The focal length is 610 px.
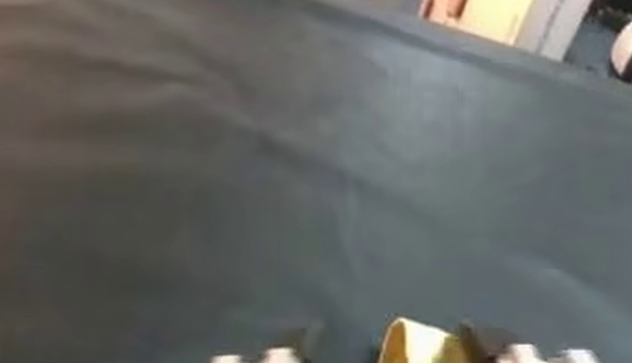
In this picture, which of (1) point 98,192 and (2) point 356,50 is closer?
(1) point 98,192

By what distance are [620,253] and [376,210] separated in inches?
5.66

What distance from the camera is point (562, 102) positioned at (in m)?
0.454

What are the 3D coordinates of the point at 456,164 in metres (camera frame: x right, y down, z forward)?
(0.083, -0.010, 0.350)

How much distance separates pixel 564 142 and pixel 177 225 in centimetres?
27.5

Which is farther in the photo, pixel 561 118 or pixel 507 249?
pixel 561 118

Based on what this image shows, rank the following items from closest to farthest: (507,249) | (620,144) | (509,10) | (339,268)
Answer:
(339,268) → (507,249) → (620,144) → (509,10)

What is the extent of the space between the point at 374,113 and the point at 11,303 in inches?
8.93

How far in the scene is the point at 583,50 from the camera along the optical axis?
9.792ft

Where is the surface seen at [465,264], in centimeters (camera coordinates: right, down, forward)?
(7.2, 4.0, 28.6)

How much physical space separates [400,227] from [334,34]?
0.197 metres

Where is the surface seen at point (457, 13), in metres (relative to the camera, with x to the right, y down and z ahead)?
(0.359, -0.421, 1.504)

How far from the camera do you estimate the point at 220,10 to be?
424mm

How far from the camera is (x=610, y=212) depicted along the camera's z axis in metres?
0.352

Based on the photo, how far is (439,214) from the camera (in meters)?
0.310

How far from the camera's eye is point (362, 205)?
301mm

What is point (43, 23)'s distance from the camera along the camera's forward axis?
35.7 cm

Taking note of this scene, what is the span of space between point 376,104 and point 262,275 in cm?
16.8

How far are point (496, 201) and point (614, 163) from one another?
12.7 centimetres

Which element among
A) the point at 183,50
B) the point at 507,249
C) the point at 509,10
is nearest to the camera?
the point at 507,249

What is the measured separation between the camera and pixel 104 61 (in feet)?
1.121

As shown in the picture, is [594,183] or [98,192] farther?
[594,183]

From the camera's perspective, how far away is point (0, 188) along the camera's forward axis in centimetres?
25.3
